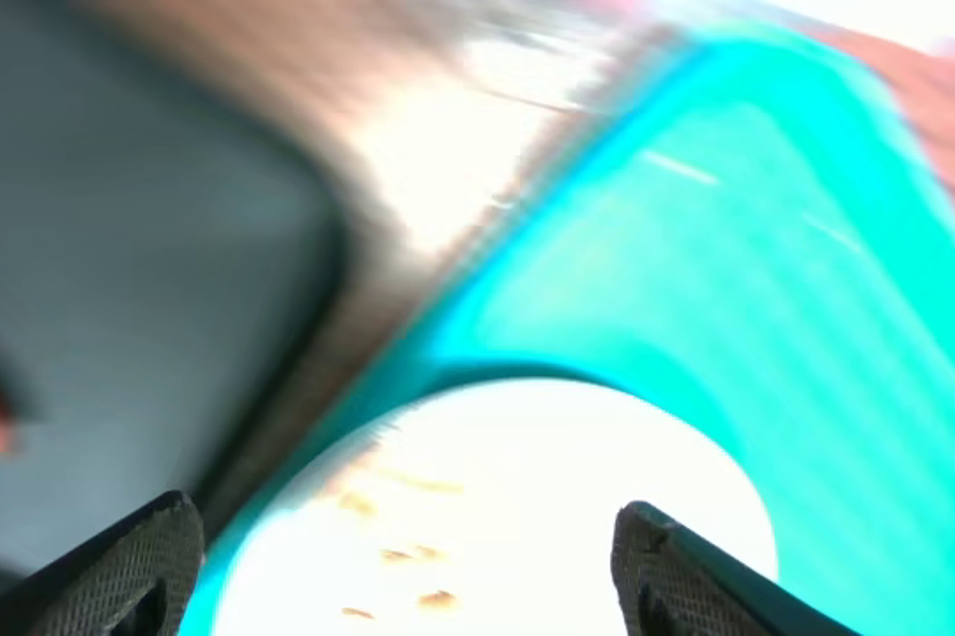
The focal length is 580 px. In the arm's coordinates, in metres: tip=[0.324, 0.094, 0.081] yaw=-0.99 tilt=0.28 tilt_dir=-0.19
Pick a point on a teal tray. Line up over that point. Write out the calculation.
Teal tray: pixel (727, 276)
Going straight down, the gripper lands at: (350, 357)
Error right in the image: about 0.127 m
Error up in the image: about 0.023 m
Image right, in the arm's axes = (cos(yaw), sin(yaw)) = (cos(-0.99), sin(-0.99)) = (0.549, -0.836)
Image up, in the arm's axes = (-sin(yaw), cos(yaw)) = (0.836, 0.549)
Move = error right * image right + error up * image up = 0.127 * (0.549, -0.836) + 0.023 * (0.836, 0.549) = (0.089, -0.094) m
Target = tip + move = (0.324, 0.094) + (0.089, -0.094) = (0.413, 0.000) m
Length of the move = sqrt(0.089^2 + (-0.094)^2) = 0.129 m
Already lined up (within 0.02 m)? 0.129 >= 0.02, so no
